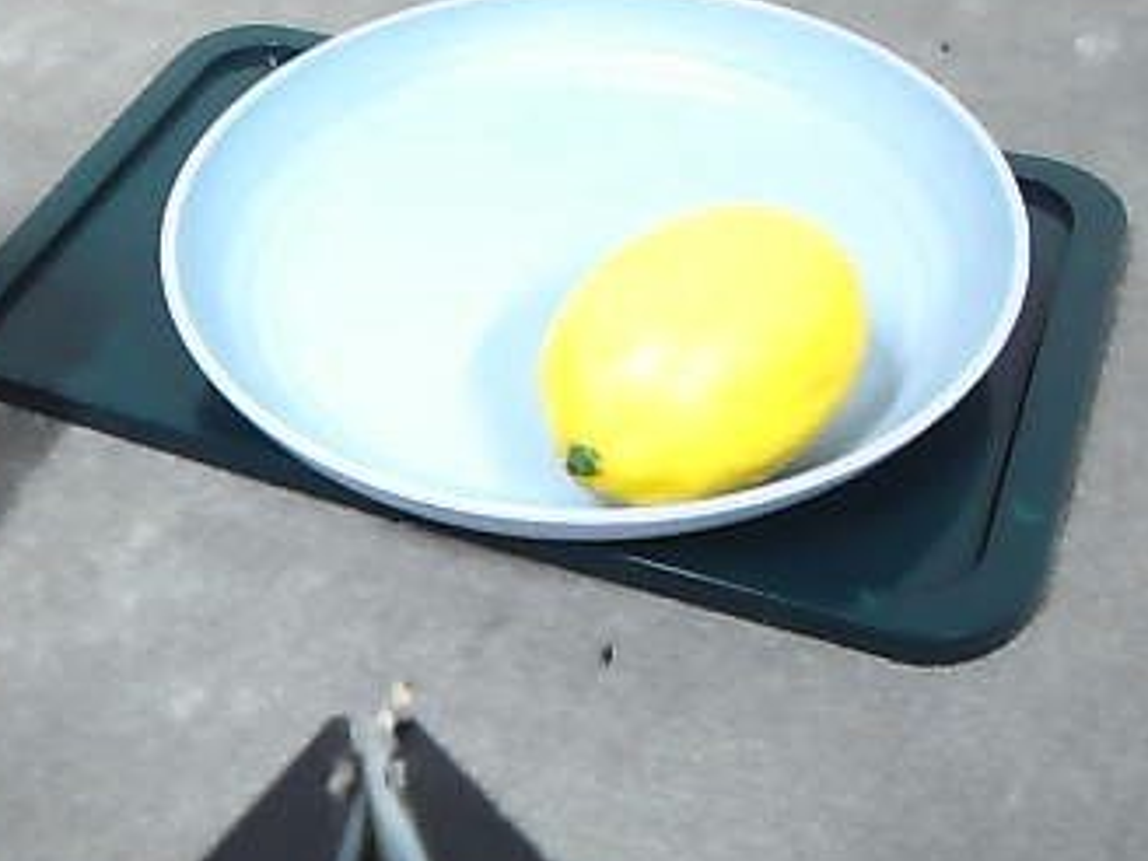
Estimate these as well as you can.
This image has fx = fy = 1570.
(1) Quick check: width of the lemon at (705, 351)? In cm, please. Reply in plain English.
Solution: 6.7 cm or so.
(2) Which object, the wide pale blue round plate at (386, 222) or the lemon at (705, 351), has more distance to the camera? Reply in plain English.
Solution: It's the wide pale blue round plate.
